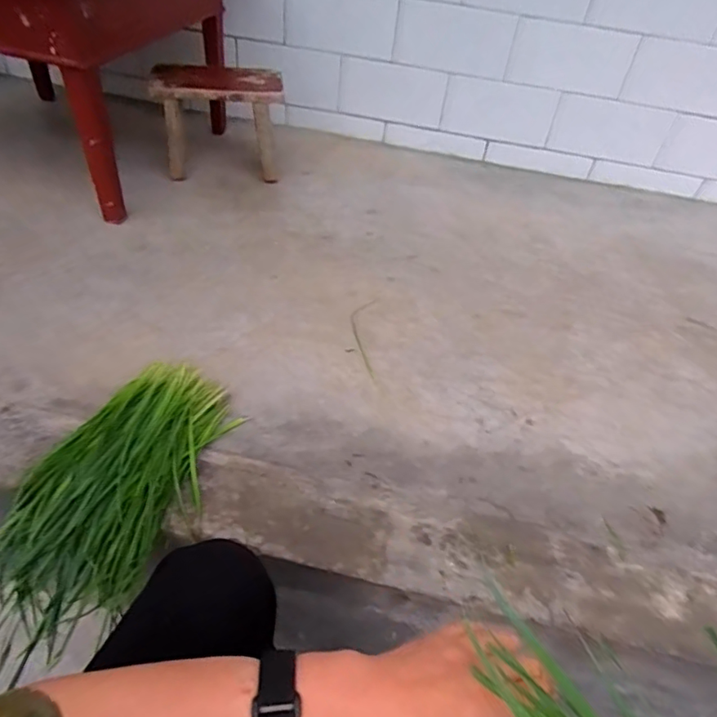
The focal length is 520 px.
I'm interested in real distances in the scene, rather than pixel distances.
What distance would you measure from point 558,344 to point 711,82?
91.7 centimetres

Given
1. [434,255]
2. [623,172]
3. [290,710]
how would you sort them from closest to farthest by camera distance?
[290,710] → [434,255] → [623,172]

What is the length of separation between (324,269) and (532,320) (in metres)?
0.403

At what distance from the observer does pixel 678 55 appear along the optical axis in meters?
1.268

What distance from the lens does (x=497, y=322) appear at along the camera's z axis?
2.998ft

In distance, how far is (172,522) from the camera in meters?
0.600

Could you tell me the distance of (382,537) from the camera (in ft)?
1.995

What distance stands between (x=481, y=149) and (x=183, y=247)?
2.992ft

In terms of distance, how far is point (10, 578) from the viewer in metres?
0.531

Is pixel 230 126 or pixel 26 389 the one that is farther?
pixel 230 126

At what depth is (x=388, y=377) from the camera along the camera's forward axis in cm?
81.3

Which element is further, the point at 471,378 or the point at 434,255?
the point at 434,255

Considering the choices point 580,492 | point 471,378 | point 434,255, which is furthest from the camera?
point 434,255

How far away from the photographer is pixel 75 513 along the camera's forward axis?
55.8 centimetres

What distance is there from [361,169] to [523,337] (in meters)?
0.716

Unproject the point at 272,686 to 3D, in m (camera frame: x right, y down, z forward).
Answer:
(-0.052, 0.198, 0.316)

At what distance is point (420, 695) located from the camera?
12.81 inches

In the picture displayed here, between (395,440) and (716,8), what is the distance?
1293 mm

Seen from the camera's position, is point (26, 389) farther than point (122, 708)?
Yes

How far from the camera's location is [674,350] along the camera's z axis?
0.925m

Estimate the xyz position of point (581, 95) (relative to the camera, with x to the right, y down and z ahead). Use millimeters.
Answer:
(575, -676, 1348)

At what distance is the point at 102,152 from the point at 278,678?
943 mm

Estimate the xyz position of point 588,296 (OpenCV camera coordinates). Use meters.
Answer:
(0.471, -0.126, 1.073)
